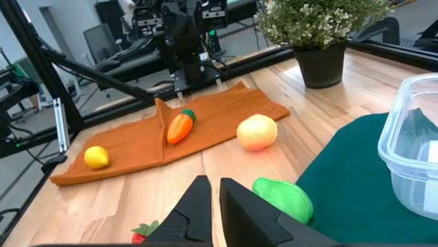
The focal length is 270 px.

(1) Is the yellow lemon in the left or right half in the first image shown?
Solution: left
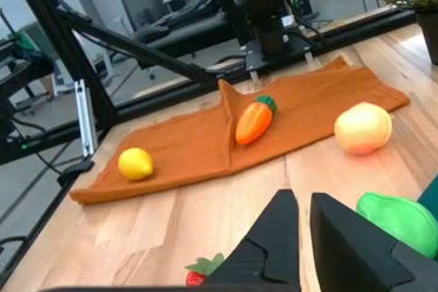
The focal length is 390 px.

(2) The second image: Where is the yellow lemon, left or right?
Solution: left
